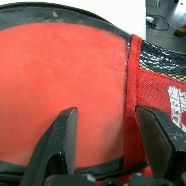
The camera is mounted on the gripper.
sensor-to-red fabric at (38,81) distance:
12.8 centimetres.
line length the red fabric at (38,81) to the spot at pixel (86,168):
7.8 centimetres.
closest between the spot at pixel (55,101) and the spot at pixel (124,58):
The spot at pixel (55,101).
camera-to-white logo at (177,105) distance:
12.3 centimetres.
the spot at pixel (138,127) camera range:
10.8 centimetres.
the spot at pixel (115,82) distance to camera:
13.1 centimetres.
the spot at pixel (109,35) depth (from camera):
16.4 centimetres.
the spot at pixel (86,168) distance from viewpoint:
9.4 centimetres.
